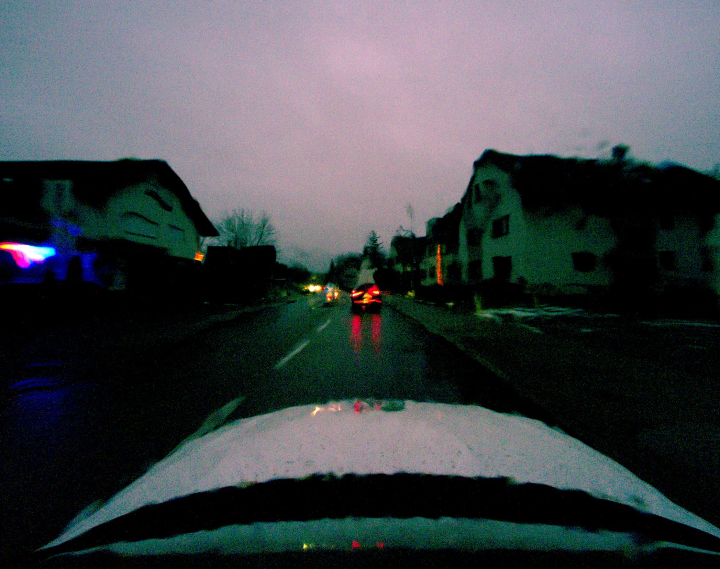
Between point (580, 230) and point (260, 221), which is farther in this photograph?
point (260, 221)

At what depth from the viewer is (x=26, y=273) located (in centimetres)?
1659

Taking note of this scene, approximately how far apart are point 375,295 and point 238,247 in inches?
1027

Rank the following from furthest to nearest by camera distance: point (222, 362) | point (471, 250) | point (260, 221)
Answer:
point (260, 221), point (471, 250), point (222, 362)

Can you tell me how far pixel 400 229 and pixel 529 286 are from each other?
41.6 ft

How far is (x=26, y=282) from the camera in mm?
16548

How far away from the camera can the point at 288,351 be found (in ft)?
24.1

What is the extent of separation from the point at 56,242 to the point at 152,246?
11.5m

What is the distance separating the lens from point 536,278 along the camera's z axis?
1868cm

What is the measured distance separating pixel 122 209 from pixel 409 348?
23.1m

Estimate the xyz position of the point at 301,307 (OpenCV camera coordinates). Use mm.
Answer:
(-4218, 1736, 23637)

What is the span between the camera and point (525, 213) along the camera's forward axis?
737 inches

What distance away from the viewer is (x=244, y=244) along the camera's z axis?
127 ft

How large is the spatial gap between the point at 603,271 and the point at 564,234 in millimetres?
3524

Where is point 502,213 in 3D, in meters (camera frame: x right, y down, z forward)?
(10.03, -4.88, 21.36)

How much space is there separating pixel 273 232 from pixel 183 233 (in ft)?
40.5

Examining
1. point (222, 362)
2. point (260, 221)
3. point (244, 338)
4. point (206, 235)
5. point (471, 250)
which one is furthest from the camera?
point (260, 221)

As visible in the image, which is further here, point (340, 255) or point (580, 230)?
point (340, 255)

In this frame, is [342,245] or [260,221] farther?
[260,221]

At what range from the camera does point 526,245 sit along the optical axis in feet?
61.3

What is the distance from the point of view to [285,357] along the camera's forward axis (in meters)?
6.77

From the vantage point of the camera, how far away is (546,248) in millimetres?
18720

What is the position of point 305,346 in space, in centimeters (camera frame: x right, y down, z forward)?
(-128, 150, 778)
